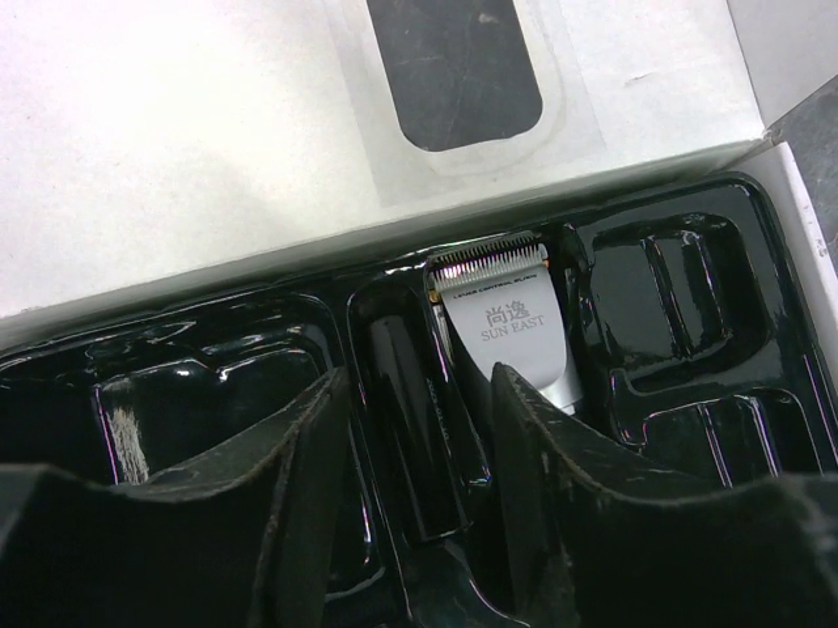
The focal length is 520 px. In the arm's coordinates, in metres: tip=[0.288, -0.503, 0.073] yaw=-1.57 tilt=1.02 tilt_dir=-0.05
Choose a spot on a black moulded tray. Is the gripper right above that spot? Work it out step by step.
Black moulded tray: at (694, 347)
Spot straight below the gripper: (418, 380)
Gap right in the image ≈ 0.097 m
Gap up in the image ≈ 0.011 m
Image right, in the arm's axes = (cos(yaw), sin(yaw)) = (cos(-1.57), sin(-1.57)) = (0.001, -1.000)
Image up, in the arm's axes = (-sin(yaw), cos(yaw)) = (1.000, 0.001)
Move = gap right * image right + gap up * image up = 0.097 * (0.001, -1.000) + 0.011 * (1.000, 0.001) = (0.011, -0.097) m
New position = tip + move = (0.288, -0.503) + (0.011, -0.097) = (0.299, -0.600) m
Distance to move = sqrt(0.011^2 + (-0.097)^2) = 0.098 m
Lined up (within 0.02 m)? 0.098 >= 0.02, so no
